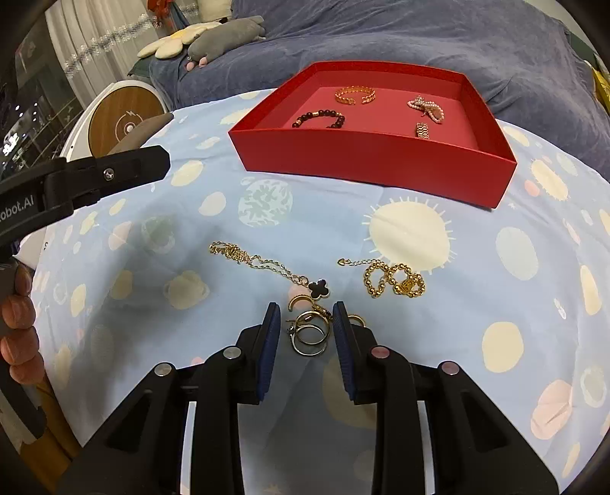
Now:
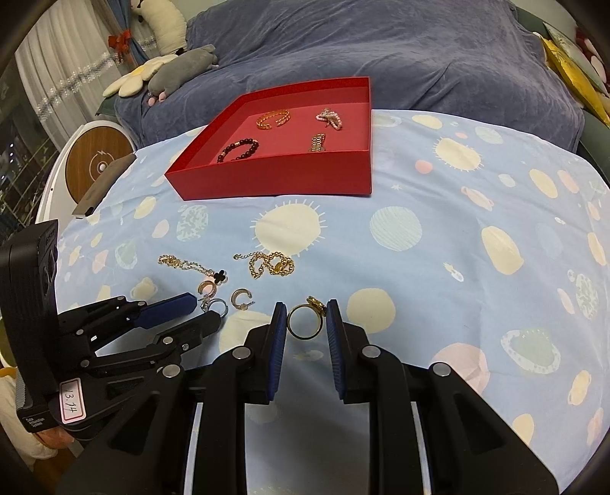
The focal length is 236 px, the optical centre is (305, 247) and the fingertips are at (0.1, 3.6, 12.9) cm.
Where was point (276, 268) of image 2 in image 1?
[402, 286]
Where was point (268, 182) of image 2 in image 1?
[370, 167]
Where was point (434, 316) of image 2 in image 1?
[547, 353]
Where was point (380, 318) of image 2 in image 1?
[509, 357]
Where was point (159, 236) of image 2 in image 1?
[210, 213]
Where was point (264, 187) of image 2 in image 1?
[365, 172]
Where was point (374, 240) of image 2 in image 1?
[502, 264]
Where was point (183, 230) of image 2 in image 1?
[249, 210]
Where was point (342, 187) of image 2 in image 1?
[465, 193]
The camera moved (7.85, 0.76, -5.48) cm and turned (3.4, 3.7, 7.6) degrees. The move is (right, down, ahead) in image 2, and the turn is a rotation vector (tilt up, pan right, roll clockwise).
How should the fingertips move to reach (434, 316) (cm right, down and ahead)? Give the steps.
In image 1: (547, 353)
Lens distortion: too large to triangulate
Estimated depth ≈ 14.2 cm
Right of the camera ≈ 9.0 cm
Down from the camera ≈ 4.9 cm
Offset = (right, down, depth) - fingertips = (9.0, 4.9, 14.2) - (0.1, 3.6, 12.9) = (8.9, 1.3, 1.3) cm
Would closing now pinch that exact spot? no
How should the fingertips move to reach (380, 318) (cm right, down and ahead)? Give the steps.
In image 1: (509, 357)
Lens distortion: too large to triangulate
Estimated depth ≈ 15.1 cm
Right of the camera ≈ 5.2 cm
Down from the camera ≈ 4.9 cm
Offset = (right, down, depth) - fingertips = (5.2, 4.9, 15.1) - (0.1, 3.6, 12.9) = (5.1, 1.3, 2.2) cm
Would closing now pinch that exact spot? no
